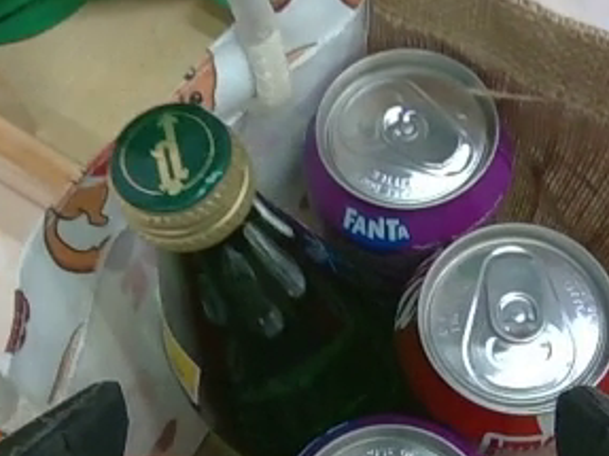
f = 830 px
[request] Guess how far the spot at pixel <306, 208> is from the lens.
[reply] About 29.6cm.
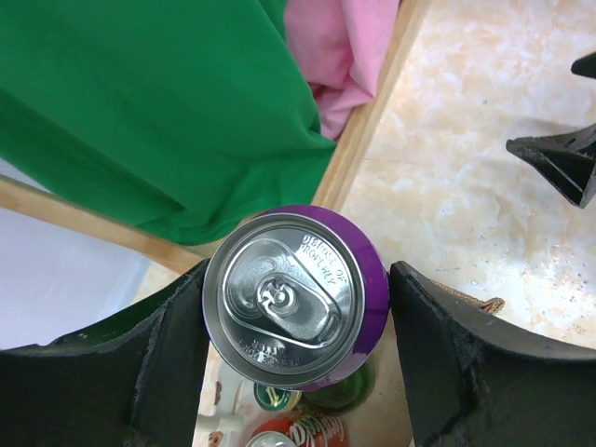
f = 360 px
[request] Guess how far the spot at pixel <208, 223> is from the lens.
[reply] About 47.2cm.
